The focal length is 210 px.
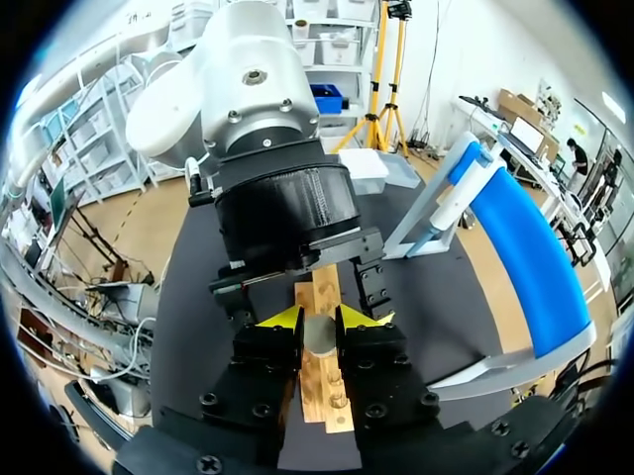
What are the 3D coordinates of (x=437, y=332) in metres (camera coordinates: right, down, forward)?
(0.208, 0.181, 0.300)

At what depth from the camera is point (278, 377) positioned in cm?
7.1

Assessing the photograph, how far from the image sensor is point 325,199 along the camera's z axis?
0.076m

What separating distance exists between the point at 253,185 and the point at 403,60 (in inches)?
96.50

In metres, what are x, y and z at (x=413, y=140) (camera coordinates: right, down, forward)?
(1.164, -1.147, 2.278)

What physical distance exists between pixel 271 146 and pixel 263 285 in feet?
0.987

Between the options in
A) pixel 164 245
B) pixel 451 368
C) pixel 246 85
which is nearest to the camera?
pixel 246 85

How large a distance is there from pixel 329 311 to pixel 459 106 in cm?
236.0

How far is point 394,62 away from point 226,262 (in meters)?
2.309

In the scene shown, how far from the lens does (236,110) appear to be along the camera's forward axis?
107 millimetres

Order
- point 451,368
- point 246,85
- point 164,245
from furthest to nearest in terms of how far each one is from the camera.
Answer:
point 164,245 > point 451,368 > point 246,85

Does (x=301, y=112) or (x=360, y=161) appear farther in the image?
(x=360, y=161)

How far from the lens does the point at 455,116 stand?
1.941m

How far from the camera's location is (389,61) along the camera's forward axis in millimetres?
1517

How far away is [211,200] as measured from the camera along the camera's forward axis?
14.3cm

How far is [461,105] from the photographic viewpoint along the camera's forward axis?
150.4 cm

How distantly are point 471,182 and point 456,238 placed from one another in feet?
1.004

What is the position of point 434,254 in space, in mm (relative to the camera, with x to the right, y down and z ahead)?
(246, 52, 406)

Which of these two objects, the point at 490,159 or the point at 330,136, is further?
the point at 330,136

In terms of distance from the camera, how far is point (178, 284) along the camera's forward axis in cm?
35.9

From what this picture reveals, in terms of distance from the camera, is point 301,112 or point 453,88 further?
point 453,88

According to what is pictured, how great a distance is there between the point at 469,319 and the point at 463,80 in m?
2.803

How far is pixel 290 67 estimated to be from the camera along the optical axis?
0.118m
